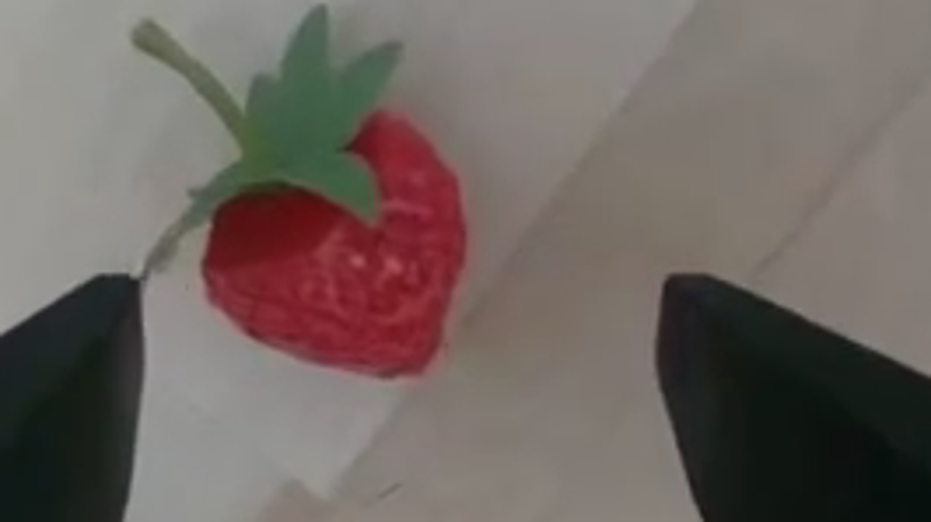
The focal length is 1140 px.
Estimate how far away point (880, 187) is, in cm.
14.1
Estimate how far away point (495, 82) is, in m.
0.146
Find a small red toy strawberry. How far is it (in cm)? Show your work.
Location: (334, 208)
Endpoints: (293, 38), (313, 359)
Apparent size = √((313 − 293)² + (359 − 38)²) = 322 px
Physical size ≈ 4.1 cm
Distance from the camera = focal length × physical size ÷ apparent size = 1140 × 4.1 ÷ 322 = 14.5 cm
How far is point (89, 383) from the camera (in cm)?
8.6
